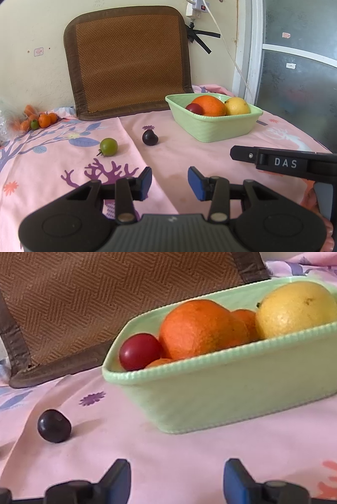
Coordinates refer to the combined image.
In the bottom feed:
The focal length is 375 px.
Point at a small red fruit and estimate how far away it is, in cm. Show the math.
Position in the image: (140, 351)
Edges: (120, 363), (158, 339)
Span in pixels = sqrt((158 - 120)**2 + (363 - 339)**2) = 45 px
Real span ~ 3.1 cm
Depth = focal length * real span / span in pixels = 375 * 3.1 / 45 = 25.8 cm
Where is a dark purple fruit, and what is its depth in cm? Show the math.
Position in the image: (54, 427)
Edges: (54, 409), (54, 443)
Span in pixels = 443 - 409 = 34 px
Real span ~ 2.6 cm
Depth = focal length * real span / span in pixels = 375 * 2.6 / 34 = 28.7 cm
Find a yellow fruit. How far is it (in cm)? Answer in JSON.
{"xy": [299, 309], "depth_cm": 22.8}
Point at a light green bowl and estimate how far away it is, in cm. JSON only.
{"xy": [249, 384], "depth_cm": 21.3}
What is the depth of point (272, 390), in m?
0.217
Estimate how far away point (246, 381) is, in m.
0.211
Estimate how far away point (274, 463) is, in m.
0.187
